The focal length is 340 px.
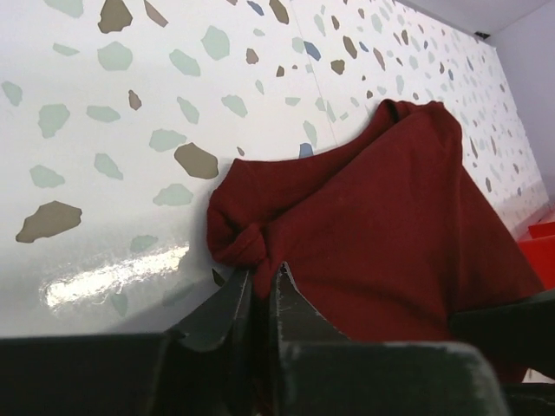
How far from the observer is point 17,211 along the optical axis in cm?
10.6

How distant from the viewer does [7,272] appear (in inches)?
3.97

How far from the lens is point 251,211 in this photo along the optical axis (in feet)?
0.520

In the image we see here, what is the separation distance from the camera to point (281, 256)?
0.506ft

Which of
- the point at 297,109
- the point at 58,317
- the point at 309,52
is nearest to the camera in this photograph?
the point at 58,317

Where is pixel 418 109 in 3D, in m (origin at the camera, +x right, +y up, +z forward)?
(0.109, 0.082, 0.271)

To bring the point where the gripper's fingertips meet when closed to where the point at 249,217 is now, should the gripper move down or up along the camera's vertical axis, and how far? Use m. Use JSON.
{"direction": "up", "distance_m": 0.021}

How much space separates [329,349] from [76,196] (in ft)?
0.380

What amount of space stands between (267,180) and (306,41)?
116 millimetres

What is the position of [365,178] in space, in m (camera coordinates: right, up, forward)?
(0.050, 0.019, 0.207)

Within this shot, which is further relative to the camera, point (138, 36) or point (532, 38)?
point (532, 38)

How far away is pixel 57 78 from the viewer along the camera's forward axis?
12.3 cm

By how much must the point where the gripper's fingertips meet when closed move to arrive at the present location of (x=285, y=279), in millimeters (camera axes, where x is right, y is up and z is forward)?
(9, 1, -35)

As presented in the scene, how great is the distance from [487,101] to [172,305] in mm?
499

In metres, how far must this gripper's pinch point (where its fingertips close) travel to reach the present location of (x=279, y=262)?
0.007

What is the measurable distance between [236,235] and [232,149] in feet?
0.144

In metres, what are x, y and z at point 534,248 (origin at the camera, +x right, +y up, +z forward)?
(0.273, -0.041, 0.363)

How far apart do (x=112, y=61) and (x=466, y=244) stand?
25.4 centimetres

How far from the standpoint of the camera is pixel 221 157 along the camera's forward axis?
16.0 cm

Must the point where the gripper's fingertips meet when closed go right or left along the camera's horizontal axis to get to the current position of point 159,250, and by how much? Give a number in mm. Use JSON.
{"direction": "left", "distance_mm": 40}

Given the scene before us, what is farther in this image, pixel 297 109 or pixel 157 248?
pixel 297 109

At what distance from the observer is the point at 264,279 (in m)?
0.114

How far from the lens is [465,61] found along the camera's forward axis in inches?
17.33

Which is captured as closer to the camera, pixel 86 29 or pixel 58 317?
pixel 58 317

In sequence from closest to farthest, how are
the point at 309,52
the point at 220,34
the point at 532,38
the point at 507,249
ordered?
the point at 220,34
the point at 309,52
the point at 507,249
the point at 532,38

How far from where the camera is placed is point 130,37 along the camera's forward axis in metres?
0.145

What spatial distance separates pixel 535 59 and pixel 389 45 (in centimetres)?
43.0
